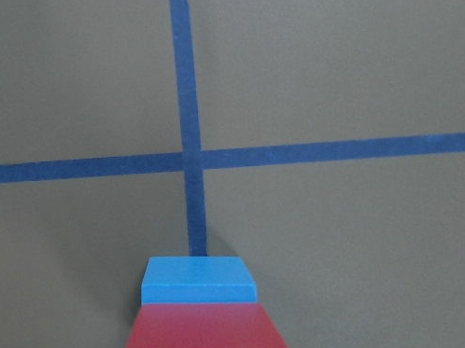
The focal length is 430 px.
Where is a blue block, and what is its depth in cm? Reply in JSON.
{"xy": [180, 278], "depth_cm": 18.7}
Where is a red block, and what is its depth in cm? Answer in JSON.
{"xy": [180, 343], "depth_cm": 13.9}
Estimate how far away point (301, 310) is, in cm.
22.8
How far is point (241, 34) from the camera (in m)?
0.226
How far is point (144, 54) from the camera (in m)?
0.227
